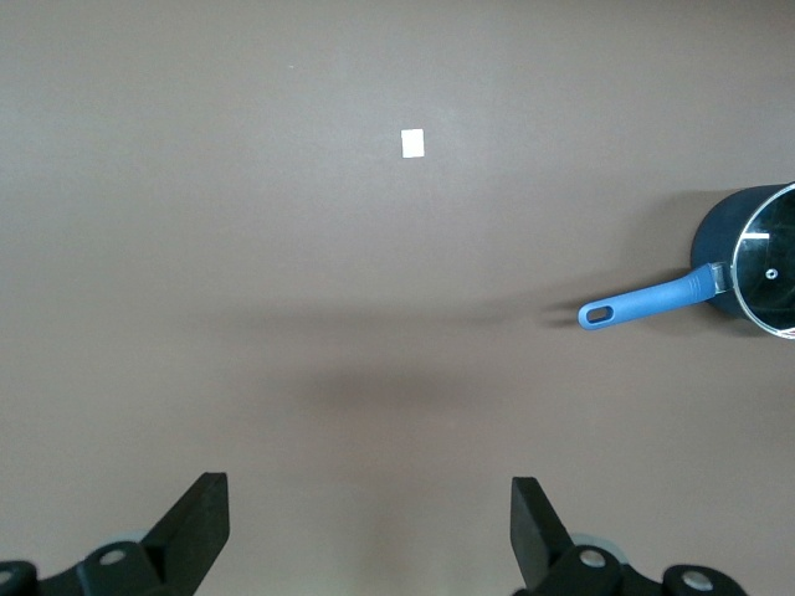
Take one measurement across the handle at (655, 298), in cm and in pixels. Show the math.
Real size ≈ 16.9 cm
Opposite edges: (579, 324), (727, 275)
Apparent size = sqrt((727 - 579)^2 + (324 - 275)^2) = 156 px
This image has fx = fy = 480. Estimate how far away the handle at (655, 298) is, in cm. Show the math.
Depth = focal length * real size / apparent size = 480 * 16.9 / 156 = 52.0 cm
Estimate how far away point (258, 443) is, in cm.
61.9
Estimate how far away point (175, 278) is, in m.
0.578
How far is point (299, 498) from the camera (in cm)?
63.4
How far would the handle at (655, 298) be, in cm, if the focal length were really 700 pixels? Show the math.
Depth = focal length * real size / apparent size = 700 * 16.9 / 156 = 75.8 cm
